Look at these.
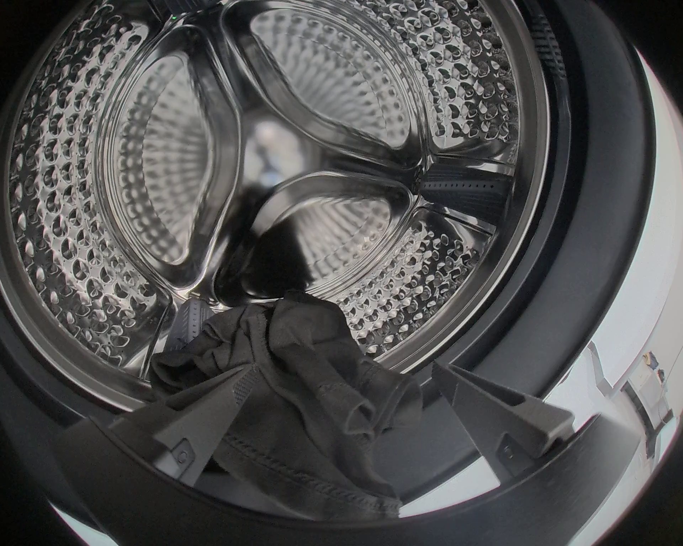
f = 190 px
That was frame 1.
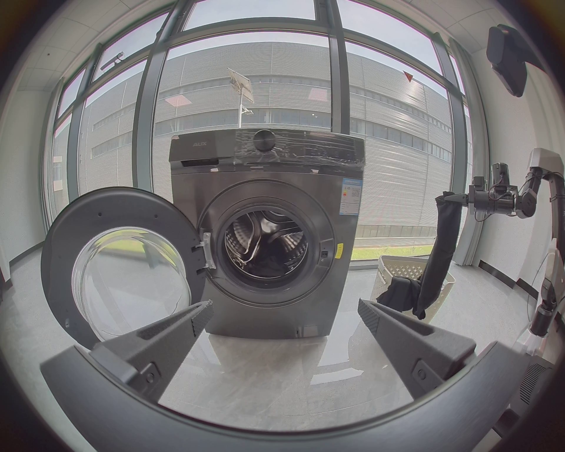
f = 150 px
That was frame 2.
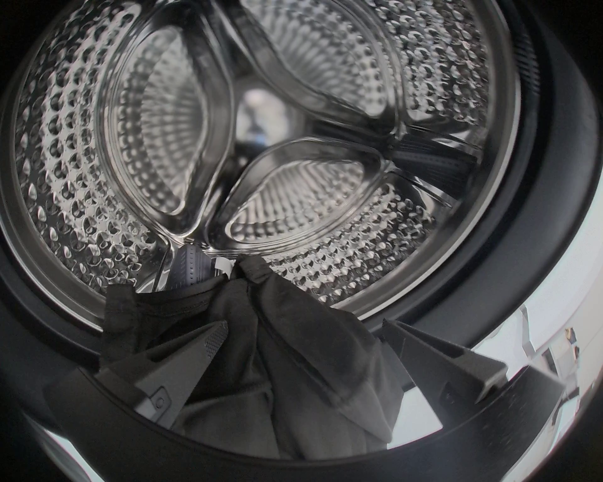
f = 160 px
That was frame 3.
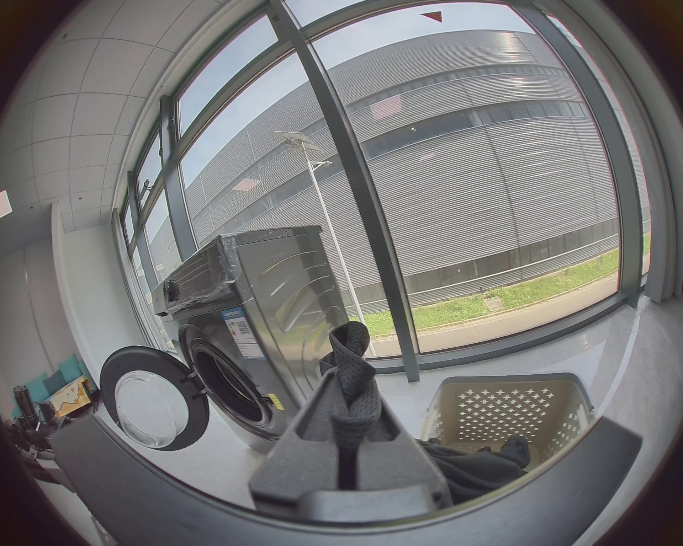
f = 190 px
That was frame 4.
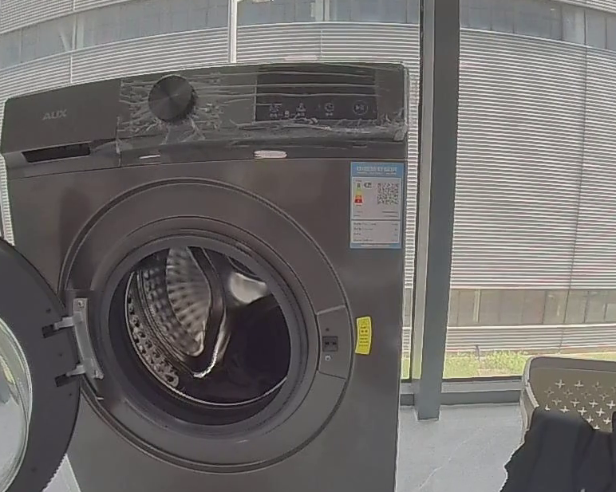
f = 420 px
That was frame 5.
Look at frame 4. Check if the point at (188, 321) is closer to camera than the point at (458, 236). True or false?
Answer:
True.
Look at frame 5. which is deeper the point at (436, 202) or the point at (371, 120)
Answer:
point at (436, 202)
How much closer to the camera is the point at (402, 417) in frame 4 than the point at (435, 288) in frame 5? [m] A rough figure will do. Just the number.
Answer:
0.41
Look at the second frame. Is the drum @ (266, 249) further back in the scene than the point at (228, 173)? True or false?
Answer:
True.
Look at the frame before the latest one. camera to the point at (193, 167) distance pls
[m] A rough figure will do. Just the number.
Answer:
1.10
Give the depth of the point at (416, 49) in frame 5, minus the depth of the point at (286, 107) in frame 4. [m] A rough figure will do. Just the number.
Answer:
0.30
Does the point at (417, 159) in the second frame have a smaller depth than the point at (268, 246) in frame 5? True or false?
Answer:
False.
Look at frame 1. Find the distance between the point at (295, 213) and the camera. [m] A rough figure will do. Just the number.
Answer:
0.24
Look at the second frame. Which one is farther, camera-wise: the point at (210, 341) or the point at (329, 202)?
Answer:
point at (210, 341)
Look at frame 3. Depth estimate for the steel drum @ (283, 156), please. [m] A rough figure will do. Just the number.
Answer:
0.22
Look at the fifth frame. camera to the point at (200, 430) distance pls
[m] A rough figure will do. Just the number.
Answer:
0.61
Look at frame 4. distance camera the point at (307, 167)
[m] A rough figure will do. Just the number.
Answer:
0.81
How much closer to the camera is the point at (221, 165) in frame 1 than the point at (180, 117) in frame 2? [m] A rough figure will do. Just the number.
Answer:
0.68
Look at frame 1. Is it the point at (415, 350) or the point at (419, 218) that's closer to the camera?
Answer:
point at (415, 350)
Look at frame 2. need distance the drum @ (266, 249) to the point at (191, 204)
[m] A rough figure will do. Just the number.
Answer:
0.28
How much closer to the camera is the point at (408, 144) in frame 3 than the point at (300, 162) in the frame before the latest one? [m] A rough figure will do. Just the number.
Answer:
0.60
